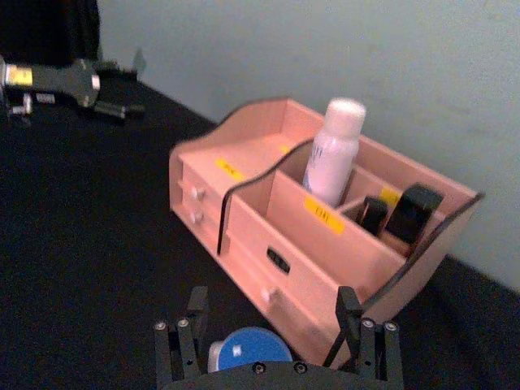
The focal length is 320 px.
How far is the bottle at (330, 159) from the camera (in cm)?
30.7
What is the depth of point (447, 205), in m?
0.324
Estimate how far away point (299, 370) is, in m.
0.102
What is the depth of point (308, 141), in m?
0.363
